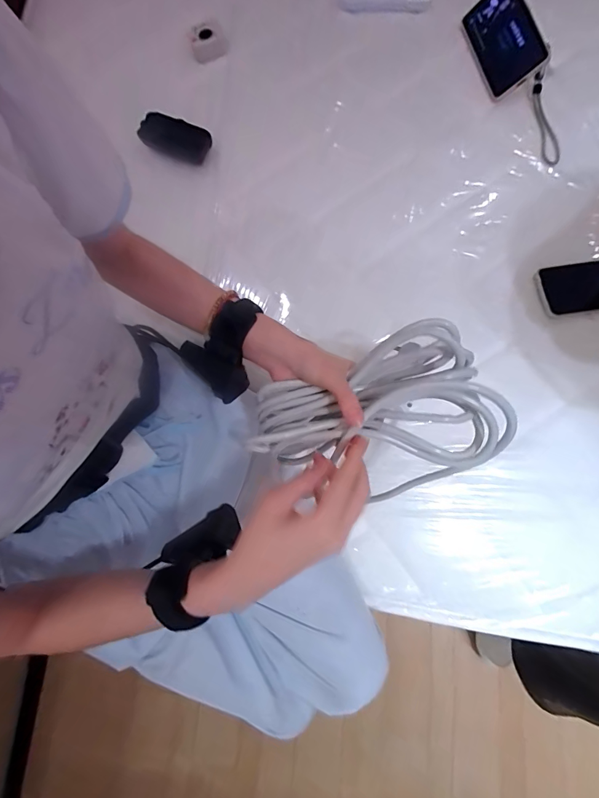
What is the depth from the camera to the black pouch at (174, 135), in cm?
60.2
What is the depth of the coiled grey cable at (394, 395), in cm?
36.1
